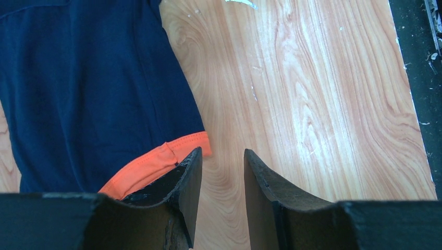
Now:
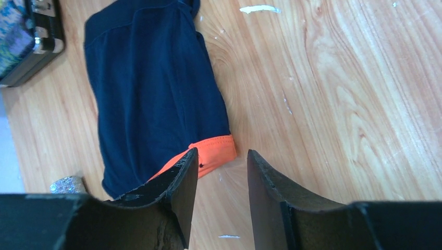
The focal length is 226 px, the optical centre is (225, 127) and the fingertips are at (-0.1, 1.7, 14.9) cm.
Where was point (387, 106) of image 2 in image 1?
[328, 102]
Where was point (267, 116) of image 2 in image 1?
[234, 101]
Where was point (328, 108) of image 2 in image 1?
[287, 98]
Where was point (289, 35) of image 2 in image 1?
[262, 32]
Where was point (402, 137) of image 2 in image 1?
[335, 126]
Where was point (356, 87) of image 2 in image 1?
[310, 85]
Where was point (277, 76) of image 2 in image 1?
[247, 65]
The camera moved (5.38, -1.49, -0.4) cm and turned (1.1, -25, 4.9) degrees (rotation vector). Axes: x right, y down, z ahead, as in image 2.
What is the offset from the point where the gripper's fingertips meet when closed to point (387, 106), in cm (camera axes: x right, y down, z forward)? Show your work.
In image 1: (328, 102)
Lens distortion: small
Without the rotation = (328, 102) rotated by (-1.1, 25, -4.9) degrees = (485, 80)
Disparity in x = 485 - 387 = 98 px
Pixels from centre = 485 - 225 = 260 px
Depth = (focal length × move right - pixels from centre × move ahead) / disparity = (226 × 5.38 - 260 × (-0.4)) / 98 = (1215.88 - (-104)) / 98 = 1319.88 / 98 = 13.5 cm
Right of the camera = (x - centre x) × depth / focal length = (387 - 225) × 13.5 / 226 = 9.7 cm
Down from the camera = (y - centre y) × depth / focal length = (106 - 127) × 13.5 / 226 = -1.3 cm
From the fingertips = (right, down, depth) - fingertips = (9.7, -1.3, 13.5) - (-0.1, 1.7, 14.9) = (9.8, -3.0, -1.4) cm
Between the fingers? no
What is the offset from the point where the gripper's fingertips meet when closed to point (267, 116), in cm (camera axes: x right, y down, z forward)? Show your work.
In image 1: (234, 101)
Lens distortion: small
Without the rotation = (234, 101) rotated by (-1.1, 25, -4.9) degrees = (339, 97)
Disparity in x = 339 - 267 = 72 px
Pixels from centre = 339 - 225 = 114 px
Depth = (focal length × move right - pixels from centre × move ahead) / disparity = (226 × 5.38 - 114 × (-0.4)) / 72 = (1215.88 - (-45.6)) / 72 = 1261.48 / 72 = 17.5 cm
Right of the camera = (x - centre x) × depth / focal length = (267 - 225) × 17.5 / 226 = 3.3 cm
Down from the camera = (y - centre y) × depth / focal length = (116 - 127) × 17.5 / 226 = -0.9 cm
From the fingertips = (right, down, depth) - fingertips = (3.3, -0.9, 17.5) - (-0.1, 1.7, 14.9) = (3.4, -2.6, 2.6) cm
Between the fingers? no
